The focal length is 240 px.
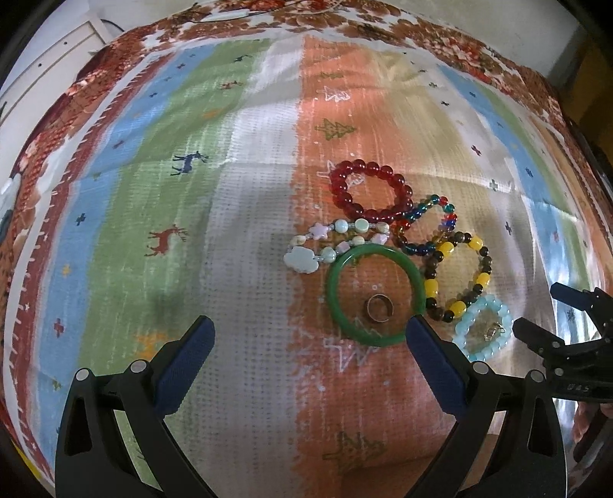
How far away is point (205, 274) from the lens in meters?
0.151

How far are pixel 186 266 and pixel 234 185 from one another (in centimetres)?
7.7

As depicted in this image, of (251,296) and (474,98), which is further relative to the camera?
(474,98)

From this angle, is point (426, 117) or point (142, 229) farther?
point (426, 117)

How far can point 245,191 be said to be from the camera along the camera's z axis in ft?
0.596

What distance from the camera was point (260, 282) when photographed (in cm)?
15.3

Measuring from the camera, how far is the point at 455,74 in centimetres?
36.0

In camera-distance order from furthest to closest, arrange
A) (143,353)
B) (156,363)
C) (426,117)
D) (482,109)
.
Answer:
(482,109), (426,117), (143,353), (156,363)

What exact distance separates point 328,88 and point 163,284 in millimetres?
291

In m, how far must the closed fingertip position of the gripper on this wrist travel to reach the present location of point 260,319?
0.035

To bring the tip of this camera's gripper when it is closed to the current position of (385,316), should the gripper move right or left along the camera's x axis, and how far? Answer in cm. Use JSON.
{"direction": "right", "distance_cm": 5.2}

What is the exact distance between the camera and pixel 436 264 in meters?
0.167

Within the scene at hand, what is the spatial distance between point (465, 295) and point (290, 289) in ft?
0.464

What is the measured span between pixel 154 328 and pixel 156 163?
0.160 m

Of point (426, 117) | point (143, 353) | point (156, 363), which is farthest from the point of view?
point (426, 117)

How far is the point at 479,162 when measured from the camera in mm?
224

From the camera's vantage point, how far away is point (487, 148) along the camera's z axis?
9.43 inches

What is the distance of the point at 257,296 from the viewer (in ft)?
0.490

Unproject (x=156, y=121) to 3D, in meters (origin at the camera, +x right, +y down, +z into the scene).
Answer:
(-0.195, -0.167, 0.215)

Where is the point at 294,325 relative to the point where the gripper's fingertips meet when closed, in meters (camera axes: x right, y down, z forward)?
(-0.010, 0.011, 0.013)

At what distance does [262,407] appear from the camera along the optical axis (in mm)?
121

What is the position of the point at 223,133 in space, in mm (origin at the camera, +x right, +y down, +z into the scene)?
(-88, -121, 205)

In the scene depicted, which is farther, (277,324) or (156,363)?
(277,324)

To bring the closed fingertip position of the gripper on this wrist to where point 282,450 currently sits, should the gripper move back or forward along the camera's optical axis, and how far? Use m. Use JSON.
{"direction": "back", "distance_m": 0.021}

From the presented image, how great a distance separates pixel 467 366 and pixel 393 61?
49.6cm

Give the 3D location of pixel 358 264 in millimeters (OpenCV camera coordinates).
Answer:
(34, 8, 167)

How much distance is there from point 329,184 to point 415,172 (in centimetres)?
9.1
